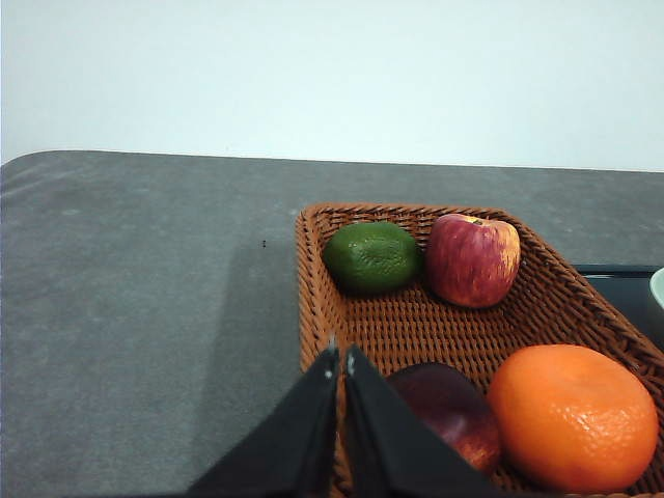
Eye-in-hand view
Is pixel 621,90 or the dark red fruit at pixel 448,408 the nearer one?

the dark red fruit at pixel 448,408

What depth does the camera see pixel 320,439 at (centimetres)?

8.6 centimetres

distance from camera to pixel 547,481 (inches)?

8.5 inches

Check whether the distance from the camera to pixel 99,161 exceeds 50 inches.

no

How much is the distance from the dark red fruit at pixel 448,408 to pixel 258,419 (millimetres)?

125 millimetres

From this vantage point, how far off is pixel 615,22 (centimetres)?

68.2 centimetres

